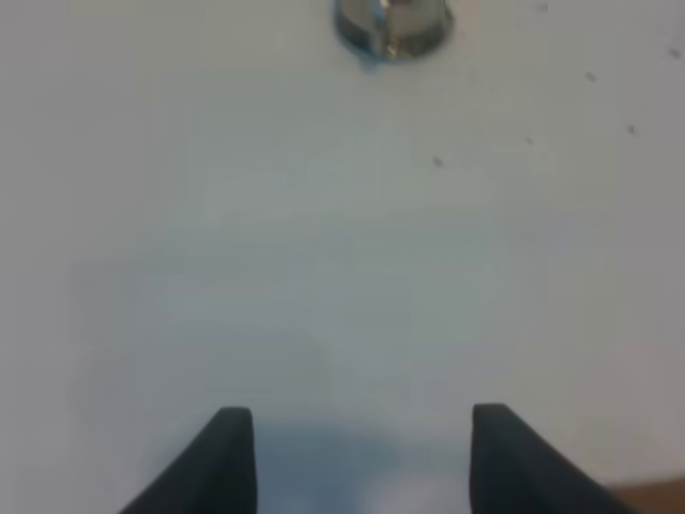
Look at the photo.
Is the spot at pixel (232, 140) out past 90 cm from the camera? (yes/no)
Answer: no
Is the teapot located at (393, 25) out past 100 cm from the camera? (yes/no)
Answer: no
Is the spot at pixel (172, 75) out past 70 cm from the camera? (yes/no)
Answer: no
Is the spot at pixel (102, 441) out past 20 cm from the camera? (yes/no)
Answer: yes
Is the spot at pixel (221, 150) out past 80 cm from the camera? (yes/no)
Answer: no
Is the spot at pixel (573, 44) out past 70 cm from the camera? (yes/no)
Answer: no
